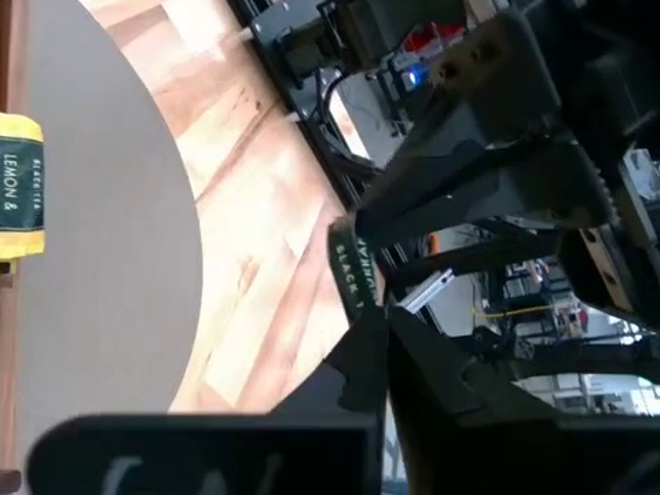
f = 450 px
**Question:** Guess how far the point at (506, 366) is from the lens. Roughly is fine. Answer in a sentence.
**Answer:** From the lens, the point at (506, 366) is about 79 centimetres away.

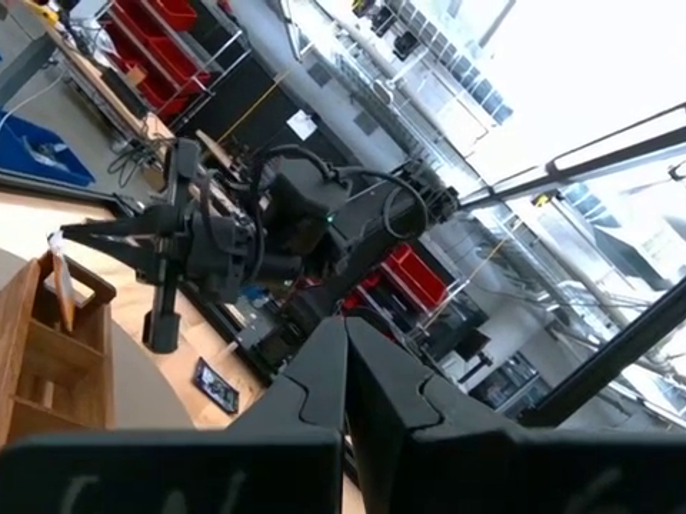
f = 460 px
**Question:** Guess how far the point at (255, 320) is from the lens. Roughly is fine. Answer in a sentence.
**Answer:** From the lens, the point at (255, 320) is about 85 centimetres away.

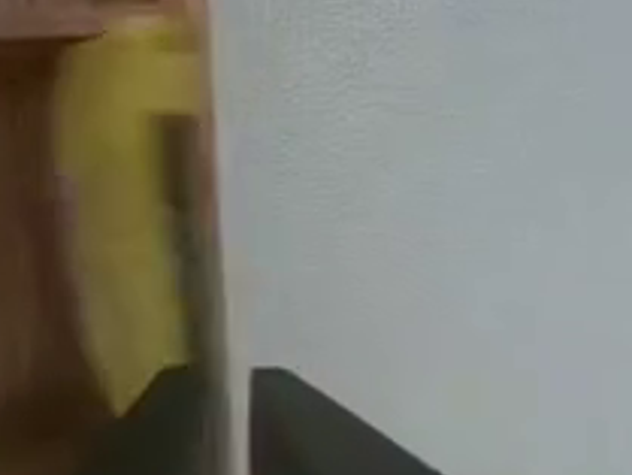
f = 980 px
**Question:** Guess how far the point at (536, 361) is from the lens. Roughly is fine. Answer in a sentence.
**Answer:** From the lens, the point at (536, 361) is about 24 centimetres away.

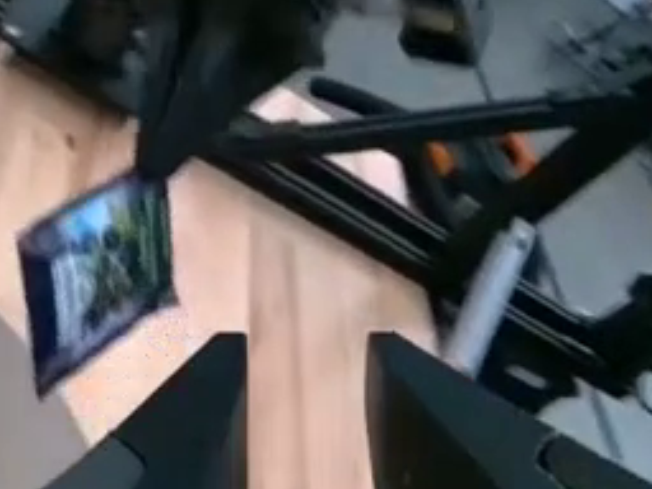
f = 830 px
**Question:** Guess how far the point at (80, 436) is from the lens. Roughly is fine. Answer in a sentence.
**Answer:** From the lens, the point at (80, 436) is about 41 centimetres away.

